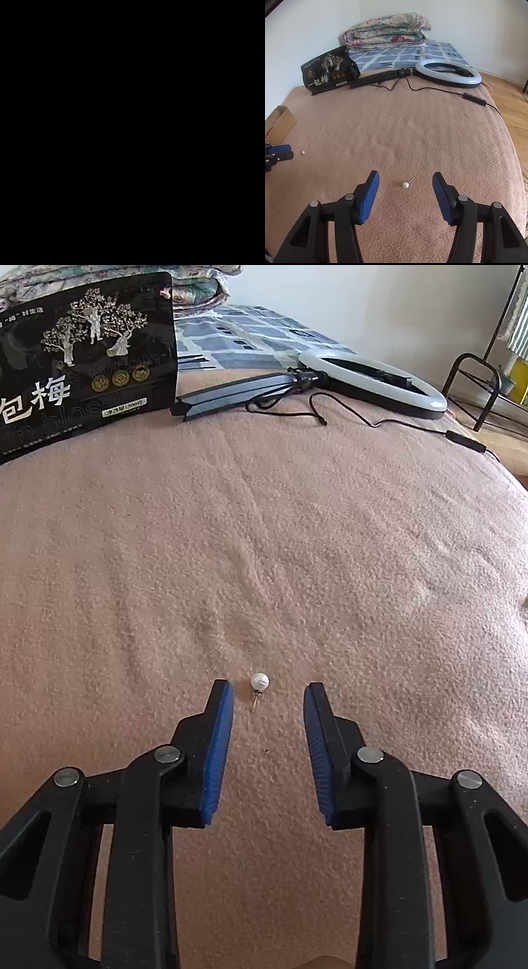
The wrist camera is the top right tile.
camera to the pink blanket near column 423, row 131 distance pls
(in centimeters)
22.9 centimeters
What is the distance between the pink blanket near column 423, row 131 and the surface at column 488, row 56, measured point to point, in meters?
1.609 meters
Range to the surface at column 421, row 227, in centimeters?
12.4 centimeters
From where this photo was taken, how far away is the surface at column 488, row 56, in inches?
39.7 inches
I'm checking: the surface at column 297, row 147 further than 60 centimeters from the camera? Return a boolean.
False
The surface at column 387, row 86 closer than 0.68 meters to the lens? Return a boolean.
True
